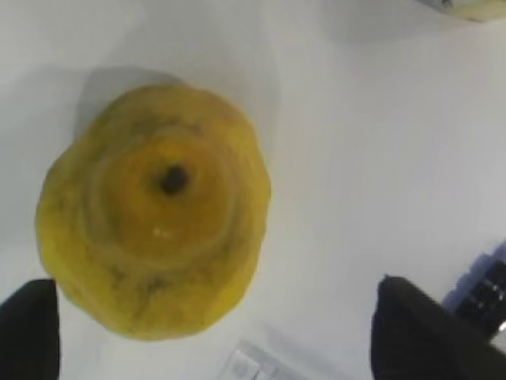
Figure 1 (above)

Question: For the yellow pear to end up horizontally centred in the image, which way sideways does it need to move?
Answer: right

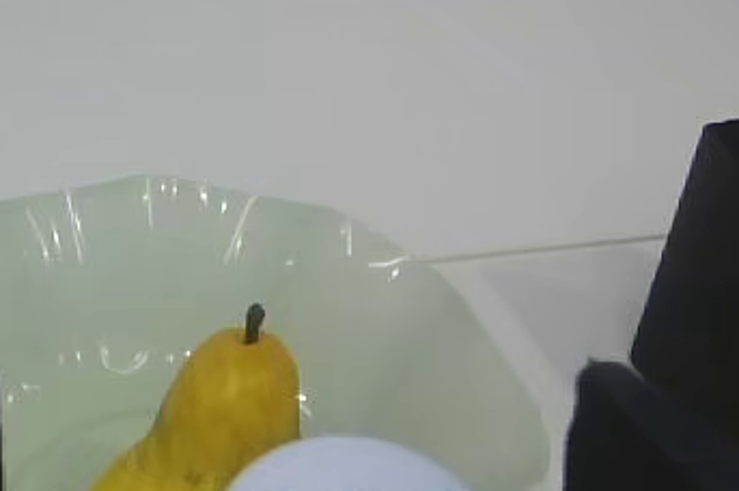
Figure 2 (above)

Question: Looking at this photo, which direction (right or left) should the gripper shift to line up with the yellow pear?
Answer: left

